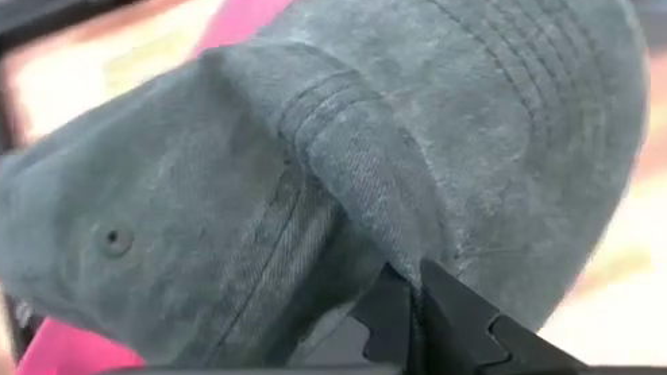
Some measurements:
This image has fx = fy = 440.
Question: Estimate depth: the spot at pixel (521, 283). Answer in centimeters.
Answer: 12.4 cm.

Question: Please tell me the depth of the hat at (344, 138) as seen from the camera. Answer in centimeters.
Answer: 10.1 cm.

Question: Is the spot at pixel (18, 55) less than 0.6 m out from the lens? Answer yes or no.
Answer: Yes.

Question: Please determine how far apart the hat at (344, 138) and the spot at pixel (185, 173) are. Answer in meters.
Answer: 0.045 m.

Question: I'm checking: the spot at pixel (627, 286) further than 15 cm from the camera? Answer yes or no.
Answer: Yes.

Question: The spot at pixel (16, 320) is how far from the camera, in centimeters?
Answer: 26.1 cm.

